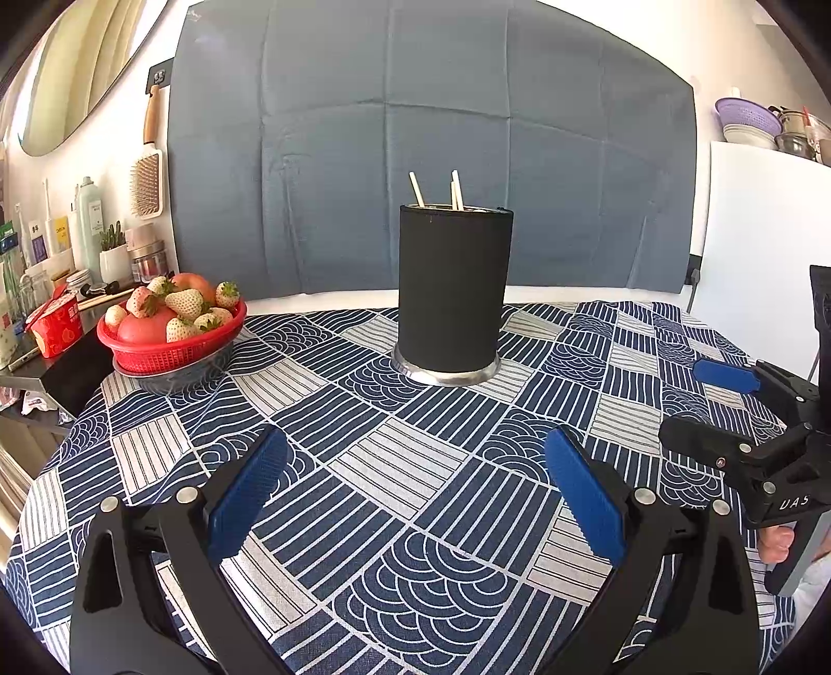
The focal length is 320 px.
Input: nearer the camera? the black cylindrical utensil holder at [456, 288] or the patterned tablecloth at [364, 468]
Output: The patterned tablecloth
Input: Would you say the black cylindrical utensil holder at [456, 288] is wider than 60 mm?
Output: Yep
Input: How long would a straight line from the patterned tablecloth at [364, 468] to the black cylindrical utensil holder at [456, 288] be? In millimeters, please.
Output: 159 mm
